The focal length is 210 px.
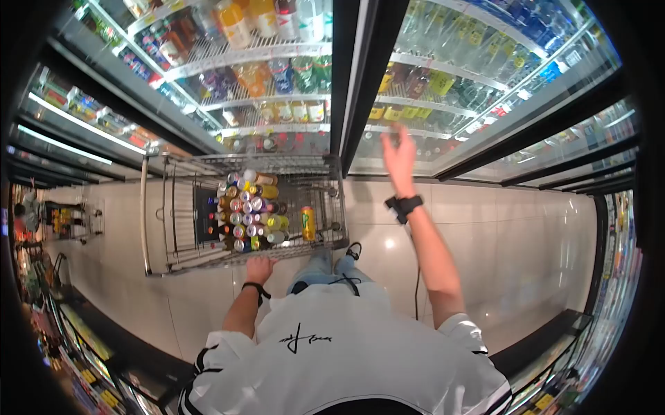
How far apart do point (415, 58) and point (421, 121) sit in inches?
21.30

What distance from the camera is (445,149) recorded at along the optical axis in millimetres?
1091

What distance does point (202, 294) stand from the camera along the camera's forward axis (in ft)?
4.71

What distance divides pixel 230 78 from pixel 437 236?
3.048ft

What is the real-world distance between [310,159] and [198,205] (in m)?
0.92

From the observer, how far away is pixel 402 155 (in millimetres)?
423

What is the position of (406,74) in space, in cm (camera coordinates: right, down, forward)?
(31.4, -49.1, 68.3)

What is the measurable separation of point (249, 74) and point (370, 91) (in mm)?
470

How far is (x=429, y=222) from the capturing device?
395mm

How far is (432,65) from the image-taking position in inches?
20.06

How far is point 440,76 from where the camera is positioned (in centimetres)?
64.7

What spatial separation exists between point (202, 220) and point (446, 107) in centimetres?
117.8

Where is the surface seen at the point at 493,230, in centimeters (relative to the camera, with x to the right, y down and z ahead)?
(149.5, 27.2, 145.0)

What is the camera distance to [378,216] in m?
1.48

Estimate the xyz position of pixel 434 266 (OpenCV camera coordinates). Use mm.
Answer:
(214, 130, 366)

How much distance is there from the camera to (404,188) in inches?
16.61

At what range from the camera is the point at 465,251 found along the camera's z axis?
1470 mm

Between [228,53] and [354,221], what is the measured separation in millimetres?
1303
